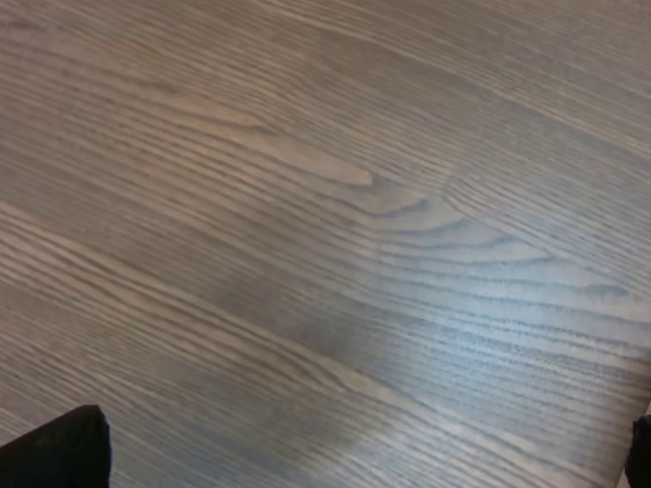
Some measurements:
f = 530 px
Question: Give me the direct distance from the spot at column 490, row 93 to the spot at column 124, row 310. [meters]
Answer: roughly 0.285 m

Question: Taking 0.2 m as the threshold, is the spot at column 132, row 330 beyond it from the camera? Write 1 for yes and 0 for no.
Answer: 1

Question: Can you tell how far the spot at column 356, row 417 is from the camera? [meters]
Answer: roughly 0.338 m

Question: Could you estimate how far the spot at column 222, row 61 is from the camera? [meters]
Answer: roughly 0.374 m

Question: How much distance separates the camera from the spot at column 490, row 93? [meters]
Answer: roughly 0.361 m

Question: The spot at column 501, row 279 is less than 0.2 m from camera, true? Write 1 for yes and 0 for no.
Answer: 0

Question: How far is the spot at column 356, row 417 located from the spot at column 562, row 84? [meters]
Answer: roughly 0.268 m

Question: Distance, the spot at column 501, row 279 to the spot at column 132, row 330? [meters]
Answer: roughly 0.243 m

